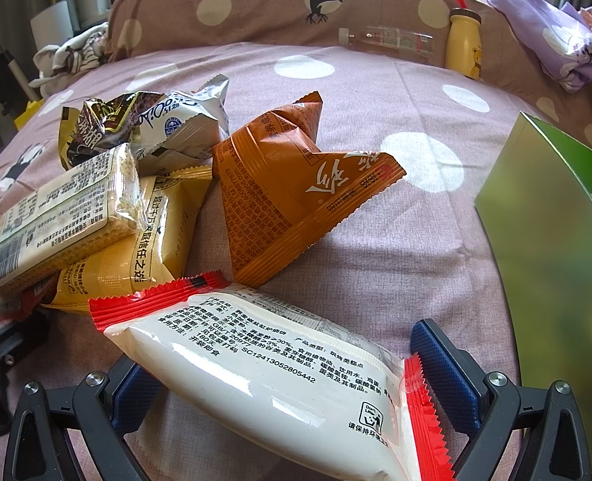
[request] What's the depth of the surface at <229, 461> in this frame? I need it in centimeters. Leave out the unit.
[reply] 7.5
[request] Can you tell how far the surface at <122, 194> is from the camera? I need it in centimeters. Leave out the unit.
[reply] 9.1
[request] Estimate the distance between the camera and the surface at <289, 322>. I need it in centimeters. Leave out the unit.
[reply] 8.8
